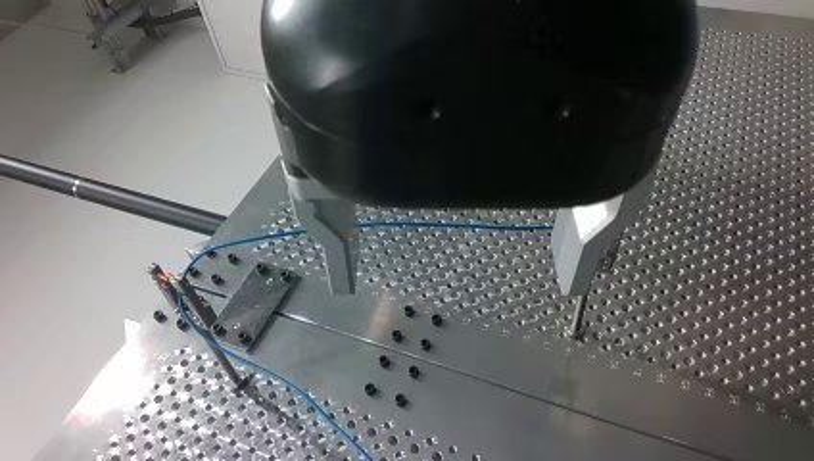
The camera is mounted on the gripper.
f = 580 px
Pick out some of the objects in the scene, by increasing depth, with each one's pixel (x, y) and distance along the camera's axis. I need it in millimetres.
metal post: [206, 315], 452 mm
metal plate: [164, 396], 544 mm
metal plate: [254, 304], 601 mm
black pipe: [173, 214], 745 mm

